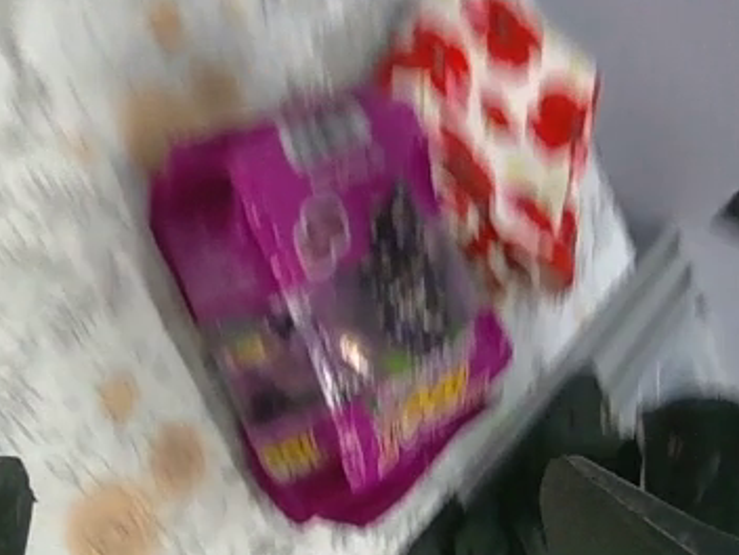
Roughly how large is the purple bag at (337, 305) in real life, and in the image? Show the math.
Actual size: about 16.6 cm
Opposite edges: (263, 124), (411, 483)
Size in the image = sqrt((411 - 263)^2 + (483 - 124)^2) = 388 px
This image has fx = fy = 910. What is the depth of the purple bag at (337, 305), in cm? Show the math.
Distance = focal length * actual size / size in the image = 910 * 16.6 / 388 = 38.9 cm
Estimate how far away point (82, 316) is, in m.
0.355
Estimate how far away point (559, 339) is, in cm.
59.9
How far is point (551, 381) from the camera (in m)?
0.584
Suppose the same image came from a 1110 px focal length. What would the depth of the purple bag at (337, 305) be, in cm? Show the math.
Distance = focal length * actual size / size in the image = 1110 * 16.6 / 388 = 47.5 cm
